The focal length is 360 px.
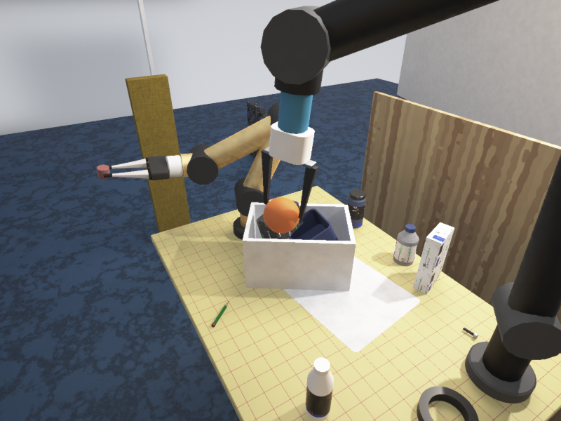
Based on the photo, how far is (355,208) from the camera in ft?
4.128

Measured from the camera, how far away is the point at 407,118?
4.628ft

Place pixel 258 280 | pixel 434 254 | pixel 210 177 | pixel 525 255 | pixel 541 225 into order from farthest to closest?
pixel 210 177
pixel 258 280
pixel 434 254
pixel 525 255
pixel 541 225

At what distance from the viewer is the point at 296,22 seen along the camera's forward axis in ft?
1.674

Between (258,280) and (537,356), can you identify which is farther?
(258,280)

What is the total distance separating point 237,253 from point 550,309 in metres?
0.826

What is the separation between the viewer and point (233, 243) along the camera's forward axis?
123.4 cm

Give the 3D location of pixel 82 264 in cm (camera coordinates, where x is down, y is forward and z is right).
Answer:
(33.2, 223.5, -122.7)

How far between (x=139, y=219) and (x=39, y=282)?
75.0 cm

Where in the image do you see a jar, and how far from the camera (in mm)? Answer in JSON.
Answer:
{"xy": [356, 207], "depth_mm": 1255}

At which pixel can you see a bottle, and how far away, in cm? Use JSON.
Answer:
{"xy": [319, 390], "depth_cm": 67.4}

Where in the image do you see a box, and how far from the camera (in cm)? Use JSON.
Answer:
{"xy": [433, 257], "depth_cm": 96.6}

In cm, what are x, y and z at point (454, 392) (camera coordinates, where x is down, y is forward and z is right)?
(38.1, 75.6, 36.3)

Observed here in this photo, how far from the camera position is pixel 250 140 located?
110.5 cm

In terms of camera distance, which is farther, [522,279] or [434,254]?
[434,254]

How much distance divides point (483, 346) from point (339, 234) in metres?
0.494

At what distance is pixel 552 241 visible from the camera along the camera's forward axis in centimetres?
59.1

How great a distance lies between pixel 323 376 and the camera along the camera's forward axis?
67.0cm

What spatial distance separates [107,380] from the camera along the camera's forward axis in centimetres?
157.6

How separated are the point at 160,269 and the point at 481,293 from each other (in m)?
1.701
